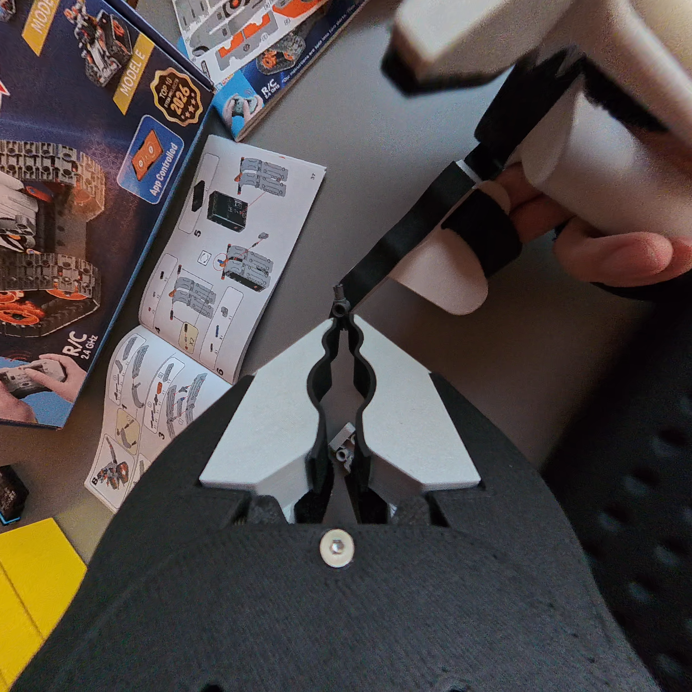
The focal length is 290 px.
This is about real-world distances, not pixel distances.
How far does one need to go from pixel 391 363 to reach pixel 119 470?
32.0 cm

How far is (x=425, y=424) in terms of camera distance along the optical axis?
0.08 metres

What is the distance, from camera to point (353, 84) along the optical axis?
0.21 metres

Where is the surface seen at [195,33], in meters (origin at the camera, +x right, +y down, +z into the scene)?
(-0.133, -0.276, 0.257)

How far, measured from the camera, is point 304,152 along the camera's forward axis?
226mm

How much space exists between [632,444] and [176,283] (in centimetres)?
32.5

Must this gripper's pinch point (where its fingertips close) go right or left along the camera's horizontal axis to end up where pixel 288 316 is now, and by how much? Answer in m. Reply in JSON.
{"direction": "left", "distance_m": 0.044}

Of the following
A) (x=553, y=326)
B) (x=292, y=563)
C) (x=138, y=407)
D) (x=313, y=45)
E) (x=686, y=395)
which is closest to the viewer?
(x=292, y=563)

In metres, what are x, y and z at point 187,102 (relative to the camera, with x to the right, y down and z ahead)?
(-0.113, -0.174, 0.208)

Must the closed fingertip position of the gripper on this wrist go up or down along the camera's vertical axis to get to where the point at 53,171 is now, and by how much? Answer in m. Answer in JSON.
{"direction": "up", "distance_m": 0.102}

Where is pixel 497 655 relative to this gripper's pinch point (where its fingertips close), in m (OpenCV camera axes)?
(0.021, 0.056, -0.113)

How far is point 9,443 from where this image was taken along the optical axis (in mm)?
350

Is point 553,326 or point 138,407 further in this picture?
point 138,407

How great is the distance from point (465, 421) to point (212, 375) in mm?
220

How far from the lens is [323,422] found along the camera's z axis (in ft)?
0.26

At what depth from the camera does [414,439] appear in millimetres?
74

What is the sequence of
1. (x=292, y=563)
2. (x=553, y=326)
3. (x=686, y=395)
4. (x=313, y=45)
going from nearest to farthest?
(x=292, y=563), (x=686, y=395), (x=553, y=326), (x=313, y=45)

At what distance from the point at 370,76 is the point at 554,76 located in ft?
0.53

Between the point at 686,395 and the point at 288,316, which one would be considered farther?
the point at 288,316

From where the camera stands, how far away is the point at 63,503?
31.3 cm

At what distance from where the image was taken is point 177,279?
25.6 centimetres

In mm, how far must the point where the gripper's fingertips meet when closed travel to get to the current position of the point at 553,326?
121

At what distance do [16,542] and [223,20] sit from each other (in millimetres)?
516

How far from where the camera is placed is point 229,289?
23.8 cm

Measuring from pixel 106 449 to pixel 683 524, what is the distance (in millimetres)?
423

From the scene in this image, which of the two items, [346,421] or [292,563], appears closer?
[292,563]

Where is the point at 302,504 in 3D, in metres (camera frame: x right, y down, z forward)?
(-0.031, 0.114, 0.208)
